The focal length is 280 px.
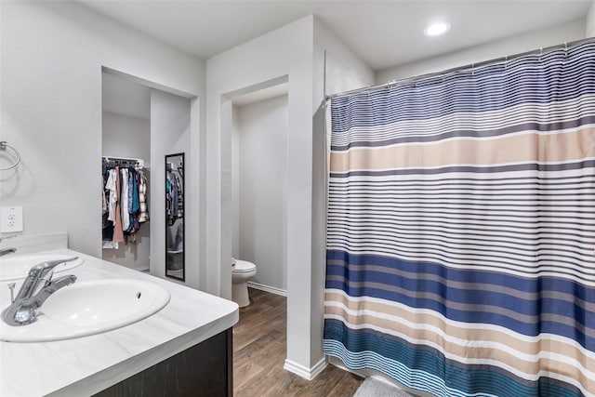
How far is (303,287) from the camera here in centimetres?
189

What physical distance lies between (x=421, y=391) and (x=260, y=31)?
8.51 feet

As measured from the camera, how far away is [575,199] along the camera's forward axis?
121cm

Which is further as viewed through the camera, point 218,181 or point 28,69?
point 218,181

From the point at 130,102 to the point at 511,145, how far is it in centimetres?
406

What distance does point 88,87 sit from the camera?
180 centimetres

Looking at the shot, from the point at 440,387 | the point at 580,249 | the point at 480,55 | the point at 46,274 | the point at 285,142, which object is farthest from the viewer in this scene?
the point at 285,142

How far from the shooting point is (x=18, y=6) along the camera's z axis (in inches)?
60.1

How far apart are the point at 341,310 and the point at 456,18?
83.3 inches

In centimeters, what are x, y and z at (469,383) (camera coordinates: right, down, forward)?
(86, 93, 141)

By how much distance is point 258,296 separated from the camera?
336cm

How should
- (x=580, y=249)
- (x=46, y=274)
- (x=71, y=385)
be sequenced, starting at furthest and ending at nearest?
(x=580, y=249) > (x=46, y=274) > (x=71, y=385)

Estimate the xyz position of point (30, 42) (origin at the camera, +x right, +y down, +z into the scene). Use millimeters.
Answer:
(-1492, -872, 1565)

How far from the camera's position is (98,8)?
181 centimetres

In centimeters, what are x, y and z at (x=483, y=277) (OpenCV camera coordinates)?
(94, 40, 141)

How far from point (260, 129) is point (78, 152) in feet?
6.87

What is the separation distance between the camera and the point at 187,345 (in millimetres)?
782

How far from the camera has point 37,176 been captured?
1.59 m

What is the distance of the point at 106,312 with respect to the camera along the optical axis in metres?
1.08

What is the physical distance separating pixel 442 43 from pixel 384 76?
0.59m

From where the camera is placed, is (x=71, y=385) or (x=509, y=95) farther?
(x=509, y=95)

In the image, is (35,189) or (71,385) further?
(35,189)

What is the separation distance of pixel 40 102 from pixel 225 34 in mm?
1255
